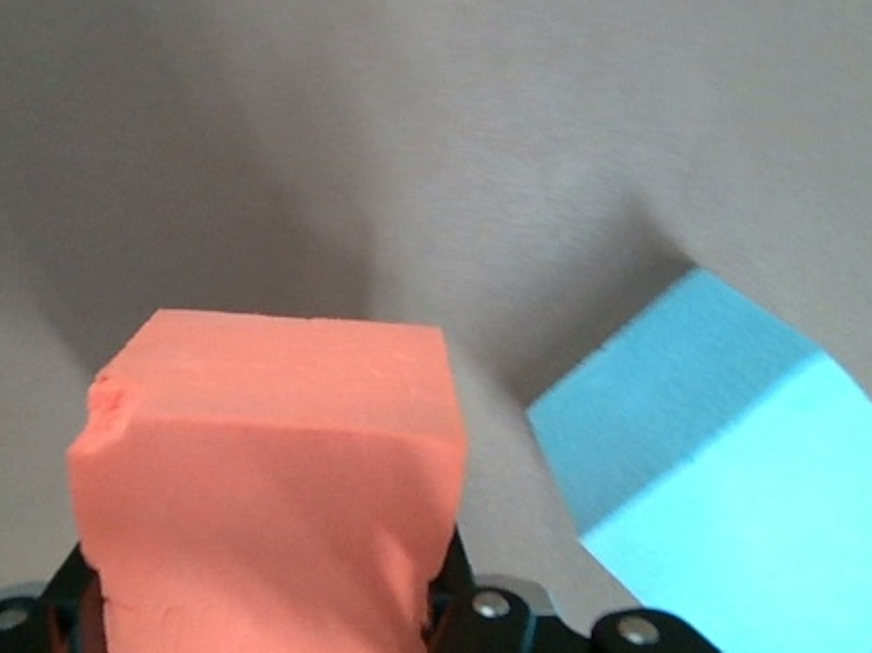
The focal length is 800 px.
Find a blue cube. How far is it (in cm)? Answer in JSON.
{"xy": [757, 513], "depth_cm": 15.3}
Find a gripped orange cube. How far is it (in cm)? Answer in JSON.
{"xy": [273, 513], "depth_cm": 11.9}
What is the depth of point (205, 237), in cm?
20.5
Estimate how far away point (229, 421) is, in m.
0.117
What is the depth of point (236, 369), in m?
0.135
